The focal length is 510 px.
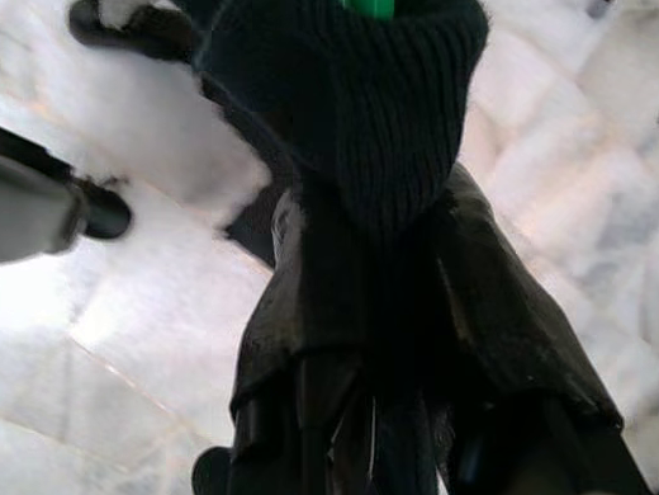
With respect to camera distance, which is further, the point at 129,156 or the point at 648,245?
the point at 648,245

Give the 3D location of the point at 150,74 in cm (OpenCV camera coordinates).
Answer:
(-24.5, -23.6, 69.3)

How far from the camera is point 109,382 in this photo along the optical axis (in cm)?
73.0

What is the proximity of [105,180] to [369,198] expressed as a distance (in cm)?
70.3

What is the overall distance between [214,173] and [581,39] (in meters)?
0.673

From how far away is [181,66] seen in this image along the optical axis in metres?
0.703

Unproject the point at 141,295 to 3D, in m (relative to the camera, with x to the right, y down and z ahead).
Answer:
(-0.269, 0.068, 0.725)

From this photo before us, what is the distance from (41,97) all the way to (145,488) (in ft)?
1.899

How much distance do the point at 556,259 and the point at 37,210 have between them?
0.820m

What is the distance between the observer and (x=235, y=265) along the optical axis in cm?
77.0

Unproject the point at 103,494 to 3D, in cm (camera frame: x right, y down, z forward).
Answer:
(-33.5, 36.5, 75.0)

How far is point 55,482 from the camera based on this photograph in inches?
28.64

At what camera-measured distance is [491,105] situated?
85.3 cm

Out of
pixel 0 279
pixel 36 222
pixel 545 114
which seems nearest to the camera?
pixel 36 222

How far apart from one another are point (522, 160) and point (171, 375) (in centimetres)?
67.3

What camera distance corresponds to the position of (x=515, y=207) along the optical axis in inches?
34.48

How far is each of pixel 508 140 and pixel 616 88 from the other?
23.5cm

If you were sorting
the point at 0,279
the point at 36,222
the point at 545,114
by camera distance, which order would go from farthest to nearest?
1. the point at 545,114
2. the point at 0,279
3. the point at 36,222

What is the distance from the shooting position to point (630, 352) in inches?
37.09

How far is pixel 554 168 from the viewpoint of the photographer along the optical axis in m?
0.887

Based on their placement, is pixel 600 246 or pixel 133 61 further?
pixel 600 246

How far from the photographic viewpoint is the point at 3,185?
30.4 centimetres

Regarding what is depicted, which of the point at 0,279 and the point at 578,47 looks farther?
the point at 578,47
